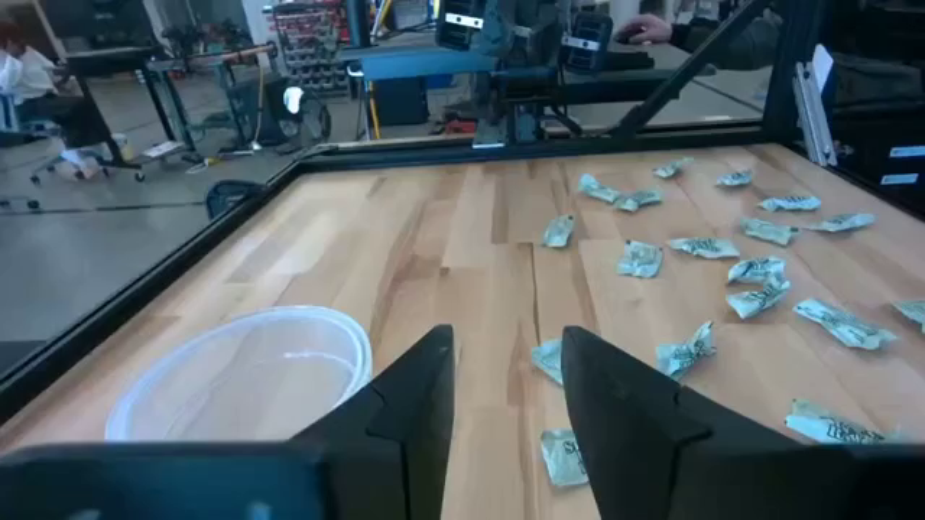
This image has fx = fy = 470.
how far is the paper at pixel x=856, y=332 in front of gripper along the direction its pointing
Answer:
12.8 cm
With respect to the gripper, is the paper at pixel x=856, y=332 located on the left or on the right?
Answer:
right
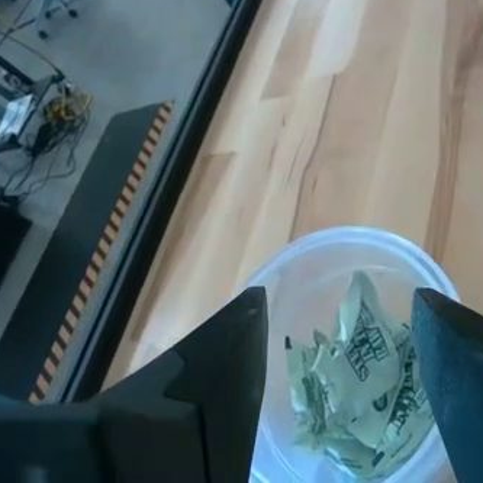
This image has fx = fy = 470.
how far is the paper at pixel x=363, y=417 in front of gripper along the direction its pointing
Answer:
5.7 cm
With respect to the gripper, is the paper at pixel x=363, y=417 located on the left or on the right?
Answer:
right
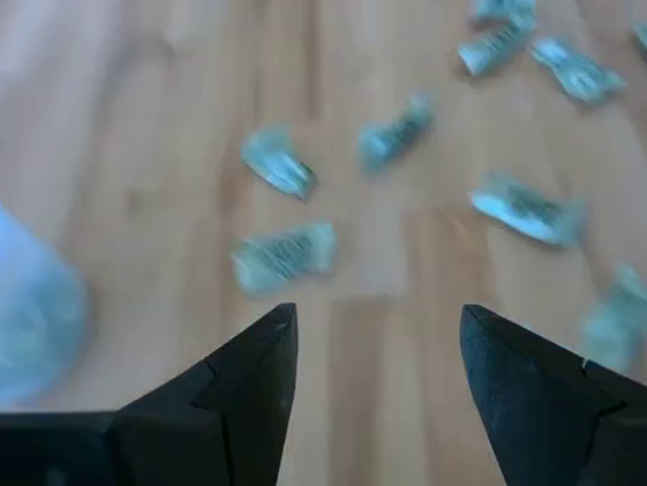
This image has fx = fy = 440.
how far is the green-and-white Stevia sachet at pixel x=285, y=255 in front of gripper along the direction its pointing
Answer:
12.8 cm
With respect to the gripper, is the paper at pixel x=270, y=157 located on the left or on the right?
Answer:
left
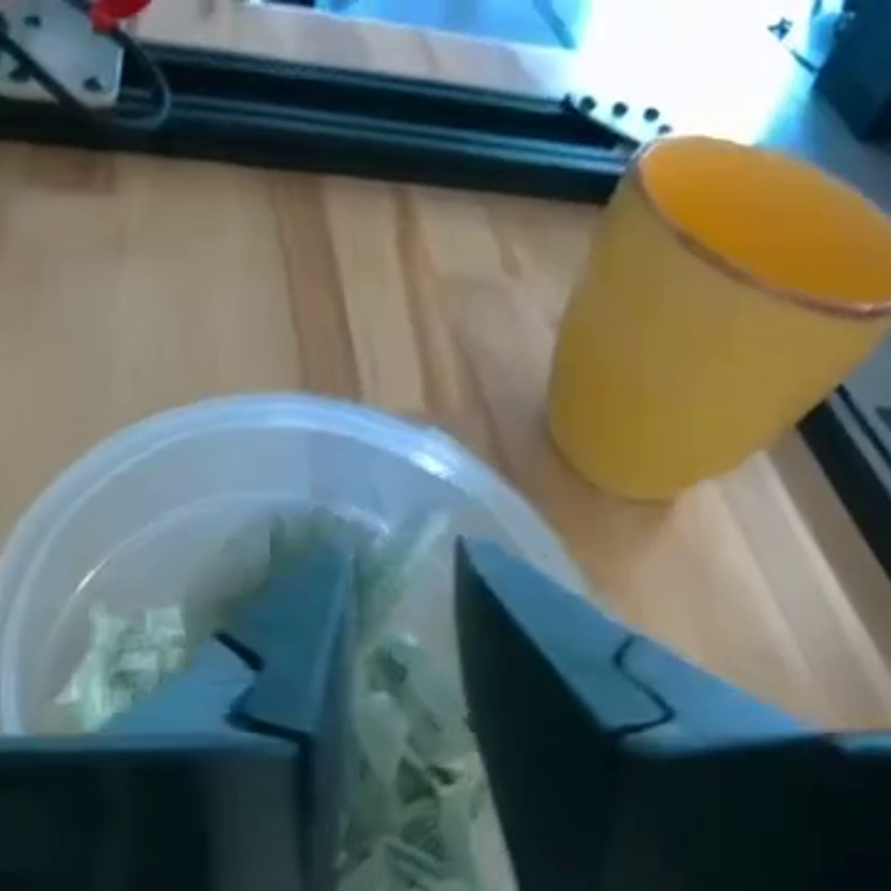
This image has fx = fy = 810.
how far is the cup at pixel x=753, y=280 in front of gripper along the direction its pointing
Answer:
10.8 cm
With respect to the gripper, is the cup at pixel x=753, y=280 located on the left or on the right?
Answer:
right
